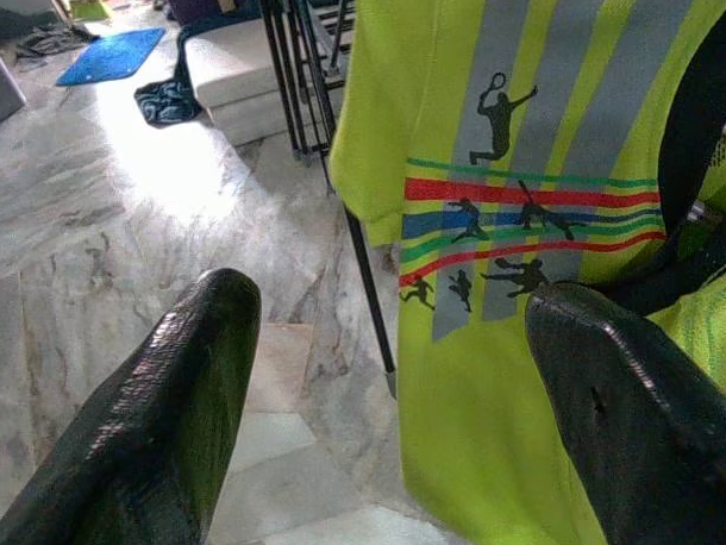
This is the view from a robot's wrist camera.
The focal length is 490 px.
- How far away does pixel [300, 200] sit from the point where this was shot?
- The camera is 125.2 centimetres from pixel [300, 200].
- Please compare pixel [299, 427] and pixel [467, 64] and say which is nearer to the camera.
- Pixel [467, 64], by the look of it.
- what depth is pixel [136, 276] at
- It's about 113.2 centimetres away.
